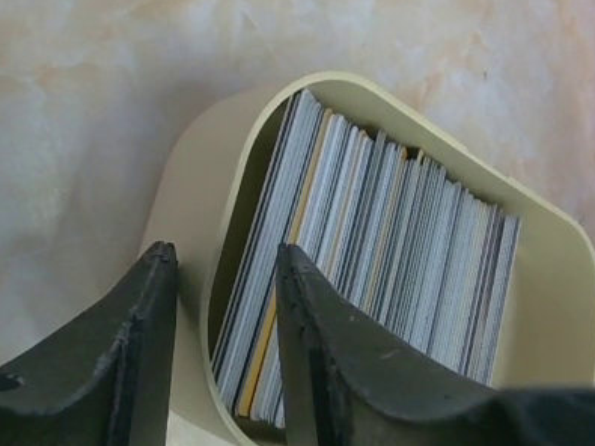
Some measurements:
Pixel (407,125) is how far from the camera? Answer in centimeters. 19.6
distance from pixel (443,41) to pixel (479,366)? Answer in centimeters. 13.0
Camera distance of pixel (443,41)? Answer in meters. 0.270
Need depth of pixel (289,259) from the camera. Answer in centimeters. 13.4
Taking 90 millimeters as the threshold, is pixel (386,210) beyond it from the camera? Yes.
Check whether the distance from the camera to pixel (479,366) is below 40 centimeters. Yes.
